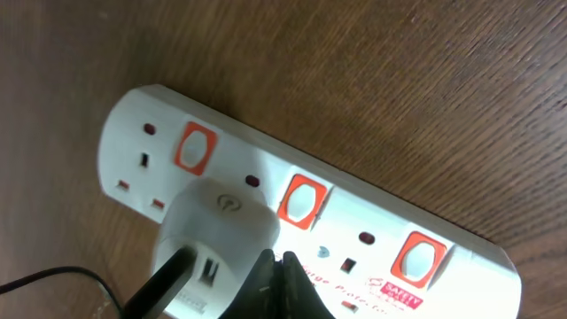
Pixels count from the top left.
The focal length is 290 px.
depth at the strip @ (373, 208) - 12.0 cm.
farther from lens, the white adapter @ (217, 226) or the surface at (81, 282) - The surface at (81, 282).
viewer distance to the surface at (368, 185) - 13.4 cm.
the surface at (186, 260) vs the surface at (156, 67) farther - The surface at (156, 67).
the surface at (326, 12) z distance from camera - 11.7 cm.
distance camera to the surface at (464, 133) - 11.8 cm.
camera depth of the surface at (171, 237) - 10.6 cm.
